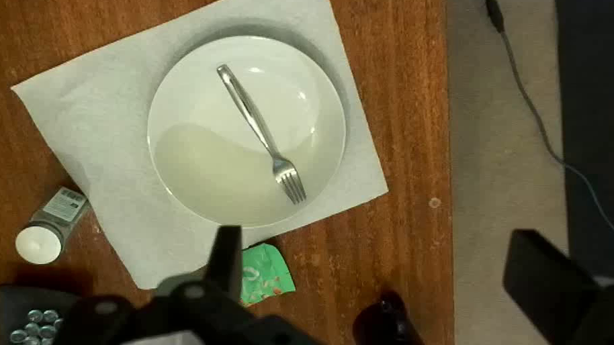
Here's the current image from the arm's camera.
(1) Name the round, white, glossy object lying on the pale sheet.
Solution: A shallow bowl or plate
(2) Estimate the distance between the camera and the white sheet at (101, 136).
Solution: 53.9 cm or so.
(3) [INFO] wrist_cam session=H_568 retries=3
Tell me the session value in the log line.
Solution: The session value is H_568.
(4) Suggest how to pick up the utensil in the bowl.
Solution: Grip it by the middle of its handle and lift it gently, keeping clear of the tines.
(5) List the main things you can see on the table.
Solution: Bowl, fork, white sheet, green packet, small jar
